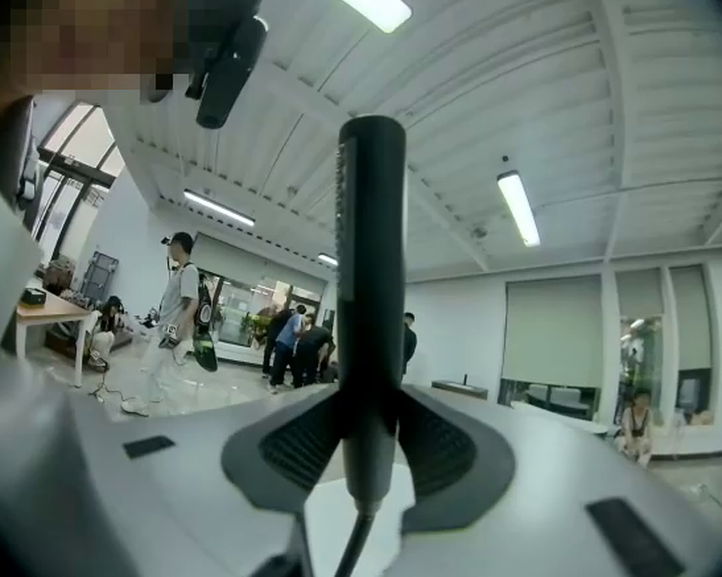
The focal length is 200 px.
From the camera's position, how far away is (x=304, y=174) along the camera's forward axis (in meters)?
2.077

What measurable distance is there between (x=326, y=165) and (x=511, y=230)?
2.392 meters

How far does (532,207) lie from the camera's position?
65.52 inches

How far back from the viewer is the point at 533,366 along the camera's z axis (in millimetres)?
2249

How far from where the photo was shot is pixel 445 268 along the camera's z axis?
3660 millimetres

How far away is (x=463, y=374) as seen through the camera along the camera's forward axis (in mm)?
3009

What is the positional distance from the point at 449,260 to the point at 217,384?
14.269ft

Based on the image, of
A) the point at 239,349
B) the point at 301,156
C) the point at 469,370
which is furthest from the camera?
the point at 239,349

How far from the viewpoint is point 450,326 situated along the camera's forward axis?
345.9 centimetres

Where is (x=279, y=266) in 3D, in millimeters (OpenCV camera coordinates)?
(-1999, -541, 4690)

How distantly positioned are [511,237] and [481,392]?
2191 millimetres

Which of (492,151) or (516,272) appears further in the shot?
(516,272)

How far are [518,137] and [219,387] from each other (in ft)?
14.281

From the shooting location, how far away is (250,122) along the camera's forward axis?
1.417m

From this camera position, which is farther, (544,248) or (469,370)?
(469,370)

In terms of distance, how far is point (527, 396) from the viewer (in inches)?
86.32

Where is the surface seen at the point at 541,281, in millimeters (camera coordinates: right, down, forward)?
(2846, -94, 2461)

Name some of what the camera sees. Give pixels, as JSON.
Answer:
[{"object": "handle", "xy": [371, 288]}]
